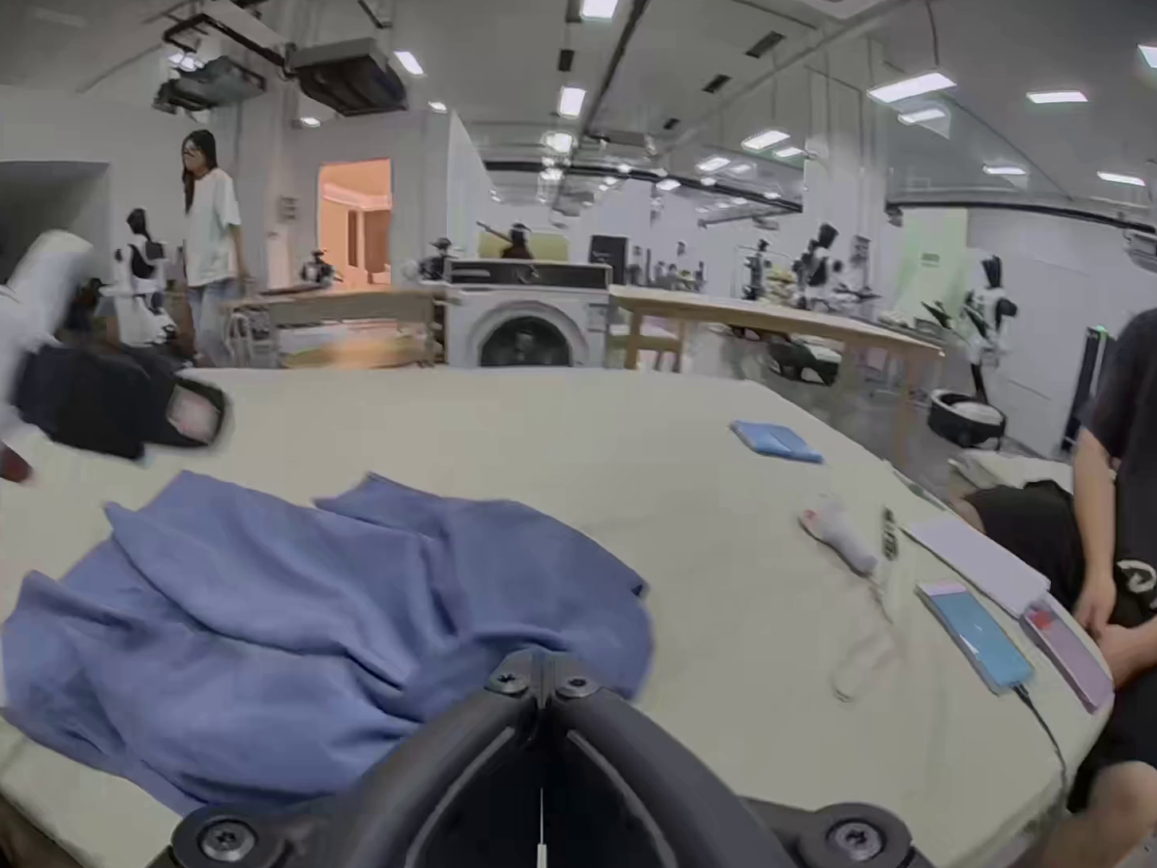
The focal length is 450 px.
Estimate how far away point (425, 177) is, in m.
5.423
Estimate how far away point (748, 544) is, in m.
0.451
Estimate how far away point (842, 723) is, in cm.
23.8
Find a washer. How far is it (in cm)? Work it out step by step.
Pixel: (511, 313)
Endpoints: (444, 313), (608, 313)
Span in pixels = 608 - 444 = 164 px
True span: about 59.2 cm
Distance from the camera = focal length * true span / span in pixels = 450 * 59.2 / 164 = 162.4 cm
